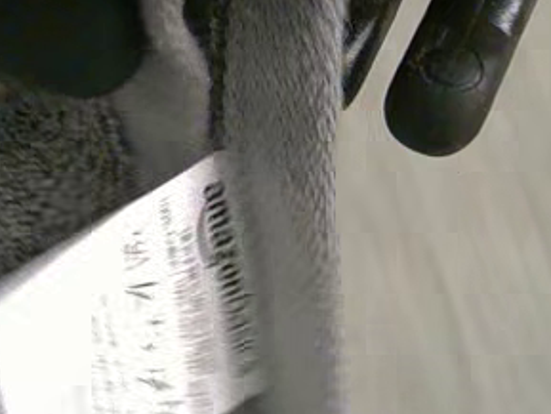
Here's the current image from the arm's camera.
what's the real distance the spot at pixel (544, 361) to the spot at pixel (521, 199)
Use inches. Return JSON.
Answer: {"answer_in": 4.9}
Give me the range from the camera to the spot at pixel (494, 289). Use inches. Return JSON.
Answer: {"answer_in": 23.9}
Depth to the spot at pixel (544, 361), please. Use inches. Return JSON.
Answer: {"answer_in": 24.0}
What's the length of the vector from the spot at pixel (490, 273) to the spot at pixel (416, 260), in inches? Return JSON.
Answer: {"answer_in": 2.2}
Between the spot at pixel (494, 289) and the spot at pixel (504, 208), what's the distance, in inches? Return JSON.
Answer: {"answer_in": 2.5}
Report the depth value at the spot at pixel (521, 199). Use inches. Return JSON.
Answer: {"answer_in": 23.5}
